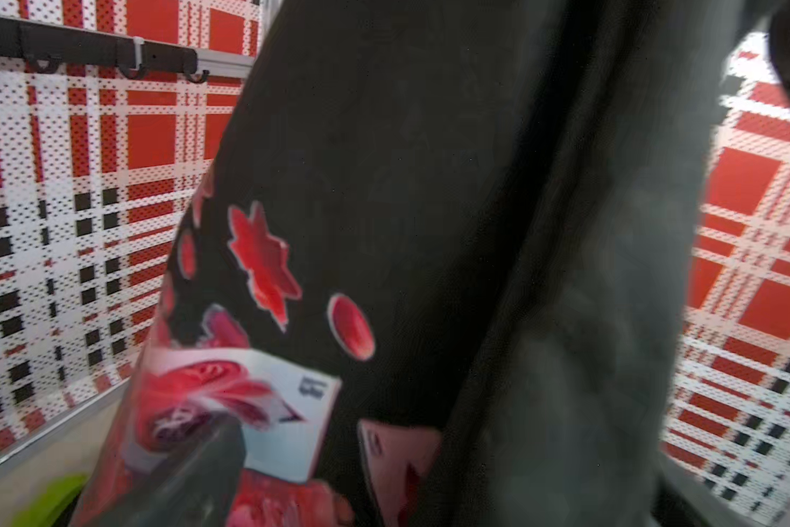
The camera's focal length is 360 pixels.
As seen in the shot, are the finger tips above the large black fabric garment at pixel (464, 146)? no
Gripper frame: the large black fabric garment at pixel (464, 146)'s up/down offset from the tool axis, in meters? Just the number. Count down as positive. -0.069
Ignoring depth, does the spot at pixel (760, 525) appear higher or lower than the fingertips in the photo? lower
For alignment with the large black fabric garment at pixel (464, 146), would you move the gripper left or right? right
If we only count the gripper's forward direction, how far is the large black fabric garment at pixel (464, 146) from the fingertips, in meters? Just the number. 0.008
